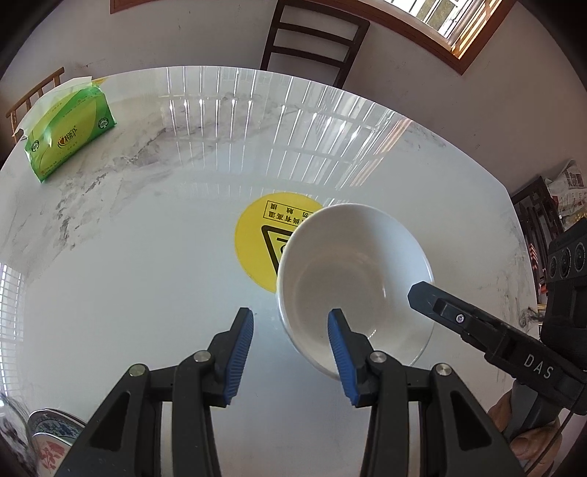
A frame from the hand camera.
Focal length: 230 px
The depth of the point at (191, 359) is 0.07 m.
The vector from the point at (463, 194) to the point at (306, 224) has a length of 0.37 m.
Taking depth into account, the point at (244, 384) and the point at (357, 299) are 0.11 m apart.
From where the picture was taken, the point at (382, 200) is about 0.24 m away.
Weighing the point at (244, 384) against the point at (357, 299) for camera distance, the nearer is the point at (244, 384).
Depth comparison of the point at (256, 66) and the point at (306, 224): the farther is the point at (256, 66).
